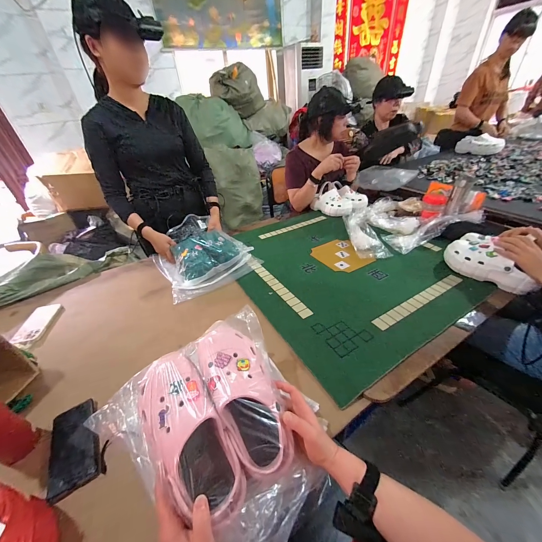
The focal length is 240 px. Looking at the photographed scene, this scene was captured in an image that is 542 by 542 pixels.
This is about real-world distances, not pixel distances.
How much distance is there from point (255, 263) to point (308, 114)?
3.267 feet

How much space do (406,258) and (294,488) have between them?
872mm

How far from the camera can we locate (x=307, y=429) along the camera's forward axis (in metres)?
0.392

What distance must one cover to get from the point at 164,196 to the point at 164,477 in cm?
94.3

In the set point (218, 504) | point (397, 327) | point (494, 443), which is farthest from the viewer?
point (494, 443)

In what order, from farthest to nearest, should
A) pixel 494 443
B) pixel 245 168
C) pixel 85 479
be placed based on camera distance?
pixel 245 168 > pixel 494 443 > pixel 85 479

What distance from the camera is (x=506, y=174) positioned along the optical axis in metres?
1.439

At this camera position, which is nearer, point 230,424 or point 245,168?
point 230,424

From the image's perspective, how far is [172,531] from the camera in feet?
1.052

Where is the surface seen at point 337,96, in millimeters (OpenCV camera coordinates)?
(343, -895, 1222)

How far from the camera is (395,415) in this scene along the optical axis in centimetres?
106.9

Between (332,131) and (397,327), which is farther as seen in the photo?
(332,131)

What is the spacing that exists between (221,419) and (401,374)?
0.413 m

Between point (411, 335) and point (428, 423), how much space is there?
71.1 cm

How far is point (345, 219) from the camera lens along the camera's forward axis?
121.6 centimetres

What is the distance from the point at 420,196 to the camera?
51.03 inches

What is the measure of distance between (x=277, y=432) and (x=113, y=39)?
1.150 meters

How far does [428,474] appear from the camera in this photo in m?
0.938

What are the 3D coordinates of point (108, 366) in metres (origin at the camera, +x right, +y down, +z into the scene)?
(-0.419, 0.246, 0.615)

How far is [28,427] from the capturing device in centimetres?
48.1

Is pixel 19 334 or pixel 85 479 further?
pixel 19 334

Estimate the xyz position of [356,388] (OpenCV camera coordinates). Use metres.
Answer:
(0.193, 0.265, 0.536)

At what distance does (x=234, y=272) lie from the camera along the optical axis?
0.908 meters
